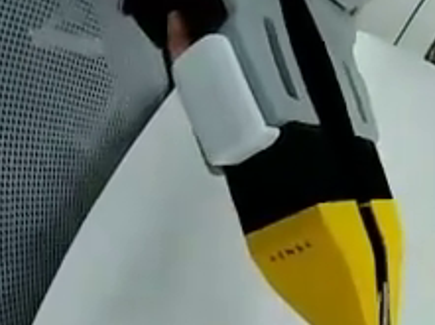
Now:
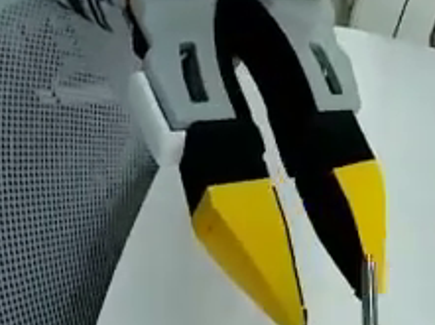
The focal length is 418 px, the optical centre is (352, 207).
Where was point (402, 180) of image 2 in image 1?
hidden
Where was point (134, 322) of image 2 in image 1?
[86, 302]
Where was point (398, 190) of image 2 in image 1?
hidden
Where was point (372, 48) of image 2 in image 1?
[377, 55]
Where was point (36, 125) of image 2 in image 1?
[18, 67]
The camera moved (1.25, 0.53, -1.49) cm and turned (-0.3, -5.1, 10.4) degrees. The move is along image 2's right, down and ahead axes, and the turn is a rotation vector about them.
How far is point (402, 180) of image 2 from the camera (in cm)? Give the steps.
Same point in image 1: hidden, so can't triangulate
Depth ~ 31.9 cm
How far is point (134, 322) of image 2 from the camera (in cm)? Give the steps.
Same point in image 1: (86, 302)
Lens distortion: too large to triangulate
Depth ~ 19.2 cm
